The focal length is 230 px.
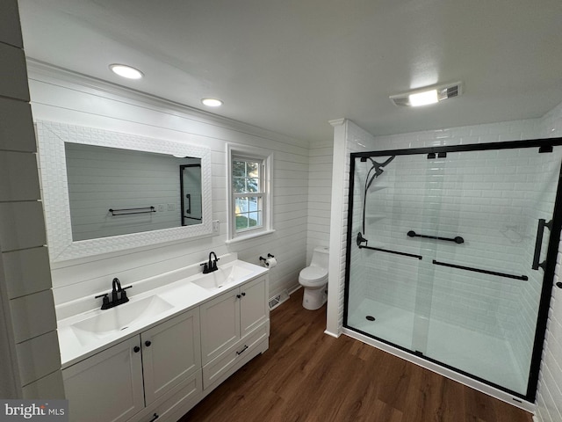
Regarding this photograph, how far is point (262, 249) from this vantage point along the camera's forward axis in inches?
114

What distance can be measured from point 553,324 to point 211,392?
8.36 feet

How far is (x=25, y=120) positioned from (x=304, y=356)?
8.16 ft

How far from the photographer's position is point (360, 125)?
8.23 feet

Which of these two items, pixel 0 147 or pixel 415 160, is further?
pixel 415 160

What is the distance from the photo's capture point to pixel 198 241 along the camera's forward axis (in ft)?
7.07

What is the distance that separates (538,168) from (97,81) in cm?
355

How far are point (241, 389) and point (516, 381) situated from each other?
2.25 m

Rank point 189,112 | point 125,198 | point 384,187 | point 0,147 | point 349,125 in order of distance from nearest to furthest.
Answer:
1. point 0,147
2. point 125,198
3. point 189,112
4. point 349,125
5. point 384,187

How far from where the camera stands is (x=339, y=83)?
1.50 metres

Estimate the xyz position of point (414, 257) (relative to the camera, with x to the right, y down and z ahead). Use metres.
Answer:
(1.49, 0.52, 2.53)

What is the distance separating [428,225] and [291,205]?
68.1 inches

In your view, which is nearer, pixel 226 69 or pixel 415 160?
pixel 226 69

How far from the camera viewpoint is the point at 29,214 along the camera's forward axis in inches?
20.8

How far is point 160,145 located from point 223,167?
2.07 ft

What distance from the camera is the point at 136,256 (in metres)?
1.72

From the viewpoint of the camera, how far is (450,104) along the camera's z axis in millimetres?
1824

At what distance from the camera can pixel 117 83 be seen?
1541 millimetres

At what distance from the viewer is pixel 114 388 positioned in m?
1.27

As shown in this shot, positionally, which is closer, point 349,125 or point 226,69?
point 226,69

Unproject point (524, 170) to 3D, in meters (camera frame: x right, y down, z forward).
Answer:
(2.36, -0.39, 2.19)

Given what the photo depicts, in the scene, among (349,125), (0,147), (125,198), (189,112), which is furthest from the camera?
(349,125)

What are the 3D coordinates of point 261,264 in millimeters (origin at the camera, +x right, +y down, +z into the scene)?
(-251, 675, 2873)
